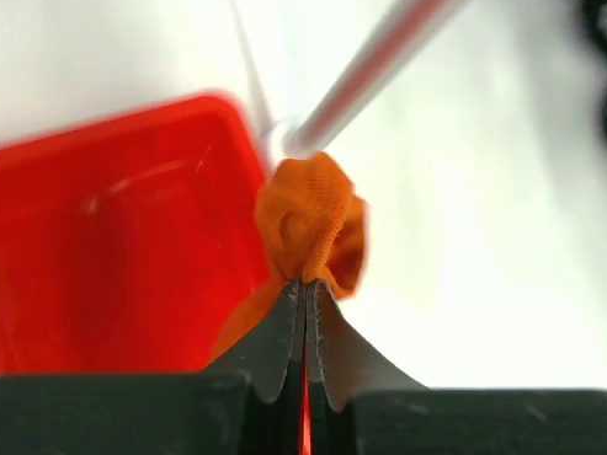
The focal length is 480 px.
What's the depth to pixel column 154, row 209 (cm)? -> 34.7cm.
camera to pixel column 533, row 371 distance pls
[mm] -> 416mm.
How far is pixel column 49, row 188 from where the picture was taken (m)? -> 0.314m.
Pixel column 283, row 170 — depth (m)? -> 0.153m.
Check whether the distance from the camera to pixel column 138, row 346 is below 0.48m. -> Yes.
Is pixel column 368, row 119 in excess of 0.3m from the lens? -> Yes.
